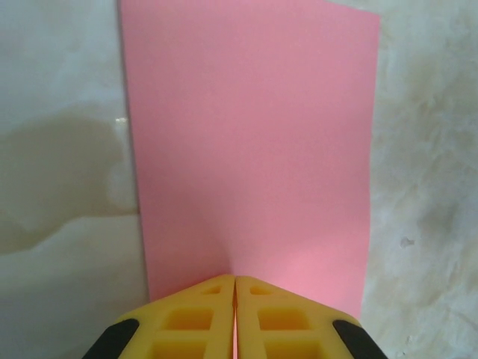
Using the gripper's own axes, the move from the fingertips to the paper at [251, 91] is 4 millimeters right, 58 millimeters up and 20 millimeters forward.
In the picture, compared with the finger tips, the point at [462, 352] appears lower.
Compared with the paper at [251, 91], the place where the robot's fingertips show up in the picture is lower.
